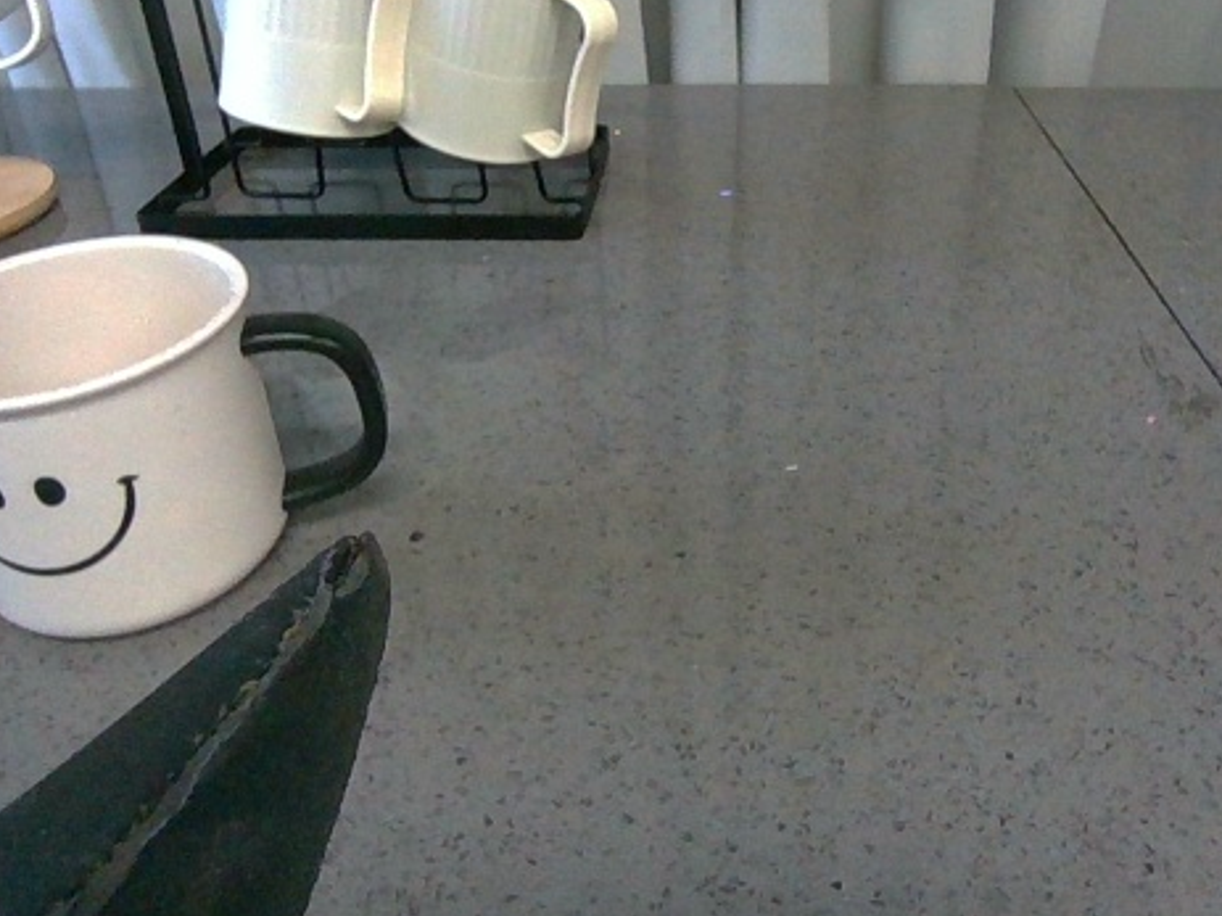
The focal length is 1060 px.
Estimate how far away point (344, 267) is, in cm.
49.3
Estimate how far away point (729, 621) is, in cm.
29.9
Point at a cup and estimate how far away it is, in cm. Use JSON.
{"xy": [69, 392], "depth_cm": 24.7}
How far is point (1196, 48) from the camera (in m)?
0.744
